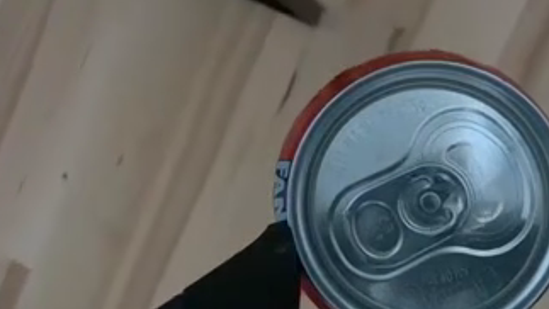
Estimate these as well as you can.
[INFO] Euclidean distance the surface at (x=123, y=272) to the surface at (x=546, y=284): 26.3 cm.
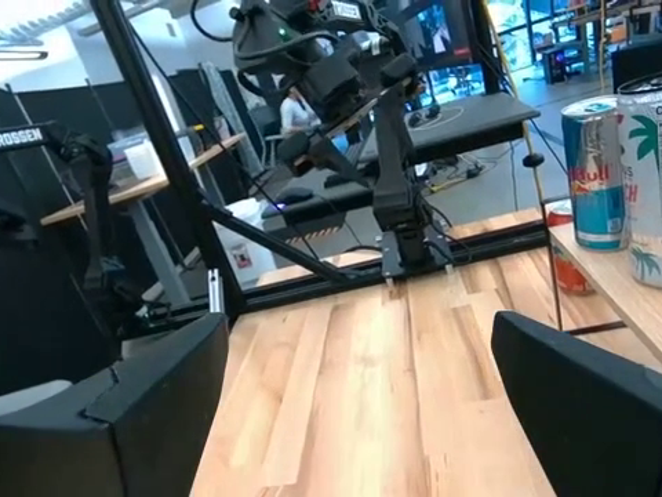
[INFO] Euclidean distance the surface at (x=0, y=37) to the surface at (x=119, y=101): 137.1 cm.
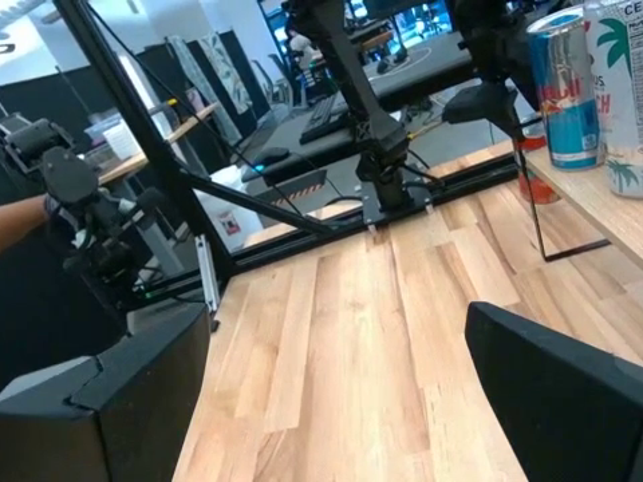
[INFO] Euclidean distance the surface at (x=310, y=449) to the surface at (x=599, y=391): 43.2 cm.
